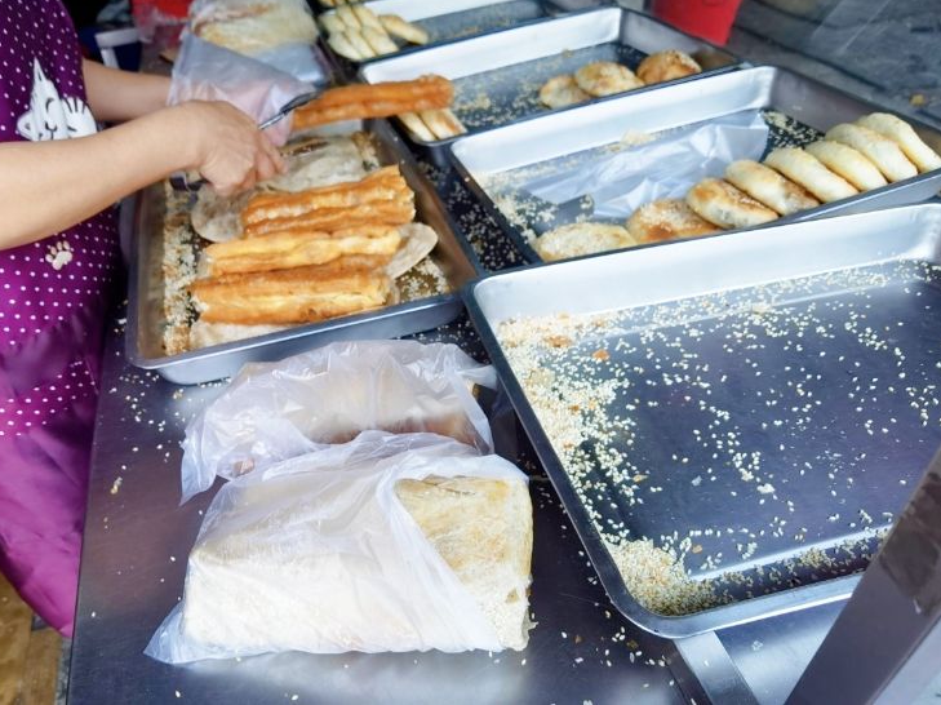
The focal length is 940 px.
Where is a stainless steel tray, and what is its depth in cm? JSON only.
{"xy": [537, 60], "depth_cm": 147.0}
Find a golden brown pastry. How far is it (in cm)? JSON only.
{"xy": [297, 249], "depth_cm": 98.0}
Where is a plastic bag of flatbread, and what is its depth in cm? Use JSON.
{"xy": [359, 555], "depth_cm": 66.4}
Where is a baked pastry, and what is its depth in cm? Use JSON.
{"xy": [293, 292], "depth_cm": 92.4}
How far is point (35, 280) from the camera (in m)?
0.911
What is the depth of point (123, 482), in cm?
82.3
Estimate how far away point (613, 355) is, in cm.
89.8
